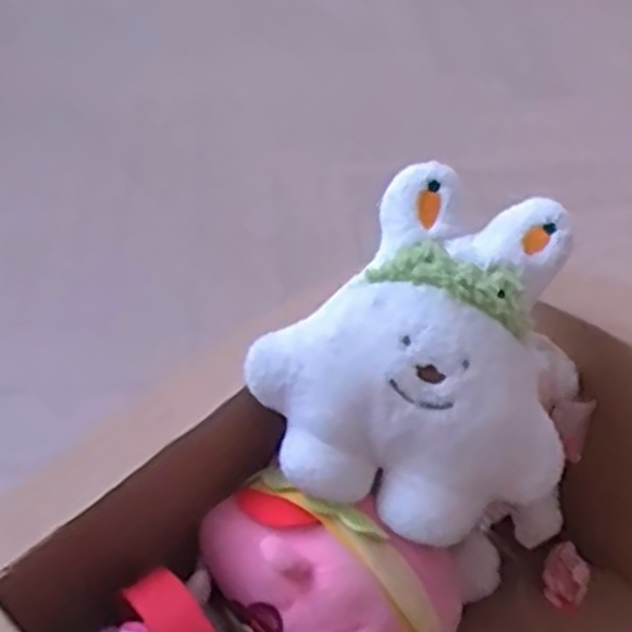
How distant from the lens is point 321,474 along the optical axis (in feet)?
1.898

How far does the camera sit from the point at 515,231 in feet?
1.878

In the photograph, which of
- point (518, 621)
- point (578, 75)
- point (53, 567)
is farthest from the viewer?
point (578, 75)

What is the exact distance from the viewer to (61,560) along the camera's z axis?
0.519m

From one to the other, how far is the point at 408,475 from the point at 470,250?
0.153m

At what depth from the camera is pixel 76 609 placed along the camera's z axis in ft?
1.778

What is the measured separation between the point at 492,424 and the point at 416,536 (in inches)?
3.78

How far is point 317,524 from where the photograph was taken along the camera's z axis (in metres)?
0.576

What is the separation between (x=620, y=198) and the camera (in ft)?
4.132

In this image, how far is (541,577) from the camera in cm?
74.1

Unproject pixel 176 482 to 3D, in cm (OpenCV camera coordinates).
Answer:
(-9.1, 10.9, 56.7)

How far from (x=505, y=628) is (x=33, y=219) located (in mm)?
746

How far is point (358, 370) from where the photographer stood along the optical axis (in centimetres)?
54.2

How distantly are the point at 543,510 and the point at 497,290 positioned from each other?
0.752 ft

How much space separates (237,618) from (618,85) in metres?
1.177

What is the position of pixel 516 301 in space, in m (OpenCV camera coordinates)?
(0.131, -0.009, 0.555)

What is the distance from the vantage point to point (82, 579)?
0.537 m

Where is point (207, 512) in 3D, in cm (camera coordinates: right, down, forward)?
(-7.5, 13.7, 60.2)

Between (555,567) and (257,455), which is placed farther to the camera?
(555,567)

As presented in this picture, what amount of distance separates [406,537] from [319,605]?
7.2 centimetres

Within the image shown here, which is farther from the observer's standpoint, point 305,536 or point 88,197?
point 88,197

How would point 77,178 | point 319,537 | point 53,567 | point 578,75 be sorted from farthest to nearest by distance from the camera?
point 578,75 → point 77,178 → point 319,537 → point 53,567

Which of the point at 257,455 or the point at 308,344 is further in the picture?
the point at 257,455
